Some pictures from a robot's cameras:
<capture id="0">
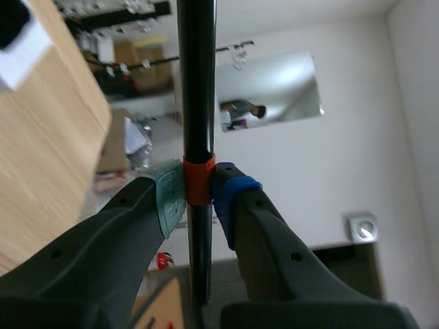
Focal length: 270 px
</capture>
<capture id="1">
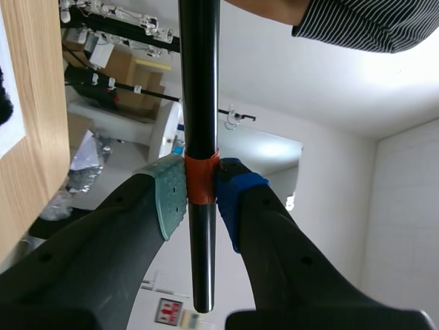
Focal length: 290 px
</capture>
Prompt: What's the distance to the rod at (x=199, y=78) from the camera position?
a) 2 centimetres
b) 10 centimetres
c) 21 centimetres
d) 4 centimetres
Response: b

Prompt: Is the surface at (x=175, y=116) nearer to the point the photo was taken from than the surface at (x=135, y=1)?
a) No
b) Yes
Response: a

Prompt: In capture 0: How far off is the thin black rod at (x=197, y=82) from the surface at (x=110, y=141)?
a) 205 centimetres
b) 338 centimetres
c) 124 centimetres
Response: a

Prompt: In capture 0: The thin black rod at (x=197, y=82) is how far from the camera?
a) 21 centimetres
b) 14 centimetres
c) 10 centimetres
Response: c

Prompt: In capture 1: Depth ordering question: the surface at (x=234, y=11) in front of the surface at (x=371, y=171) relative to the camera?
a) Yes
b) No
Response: a

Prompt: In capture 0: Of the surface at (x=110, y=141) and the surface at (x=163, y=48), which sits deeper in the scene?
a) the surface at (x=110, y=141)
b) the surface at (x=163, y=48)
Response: b

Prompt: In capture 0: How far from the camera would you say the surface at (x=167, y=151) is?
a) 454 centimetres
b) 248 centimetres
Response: b

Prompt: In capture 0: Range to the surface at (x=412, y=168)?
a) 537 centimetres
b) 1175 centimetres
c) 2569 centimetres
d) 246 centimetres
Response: d

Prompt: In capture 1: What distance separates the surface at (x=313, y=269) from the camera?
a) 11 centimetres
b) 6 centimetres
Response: b

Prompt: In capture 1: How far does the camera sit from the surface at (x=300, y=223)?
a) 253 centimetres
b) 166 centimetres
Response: a

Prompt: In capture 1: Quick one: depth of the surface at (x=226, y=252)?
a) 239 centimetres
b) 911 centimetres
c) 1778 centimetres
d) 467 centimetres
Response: a

